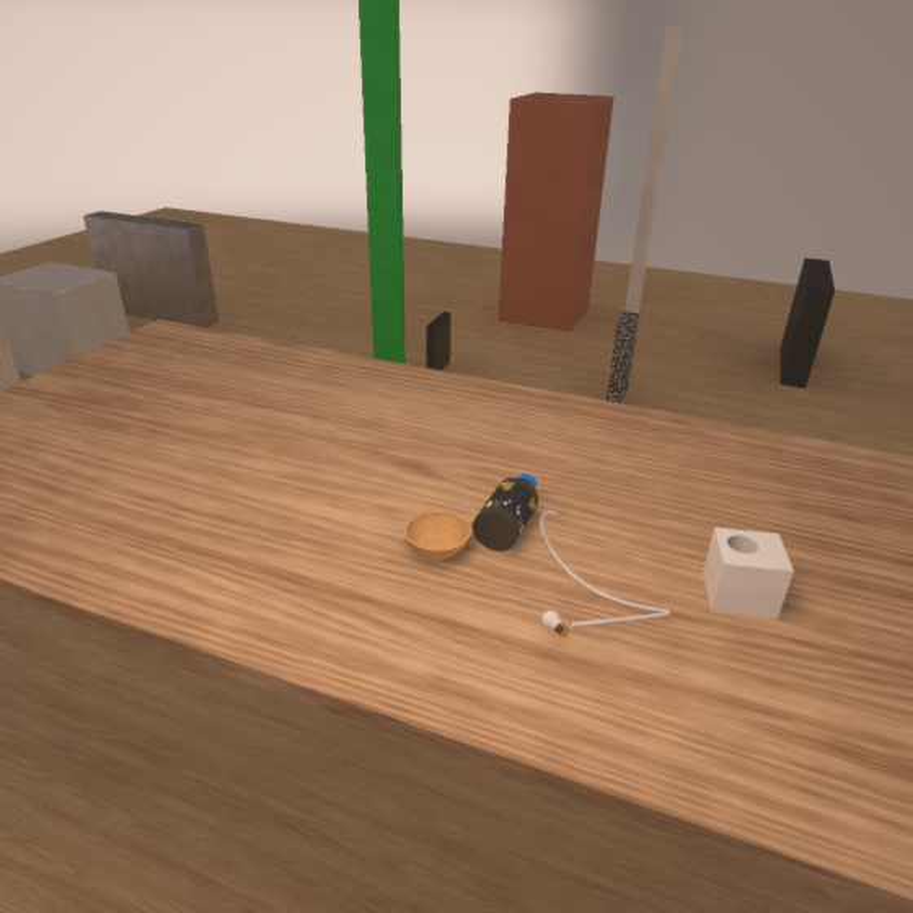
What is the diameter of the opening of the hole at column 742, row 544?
around 35 millimetres
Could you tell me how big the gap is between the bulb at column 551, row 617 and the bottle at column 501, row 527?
around 119 millimetres
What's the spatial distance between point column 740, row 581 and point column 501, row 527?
around 288 millimetres
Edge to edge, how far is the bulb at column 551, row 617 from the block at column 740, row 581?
around 182 millimetres
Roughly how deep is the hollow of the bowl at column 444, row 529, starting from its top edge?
around 25 millimetres
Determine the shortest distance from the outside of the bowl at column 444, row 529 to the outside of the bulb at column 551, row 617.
around 138 millimetres
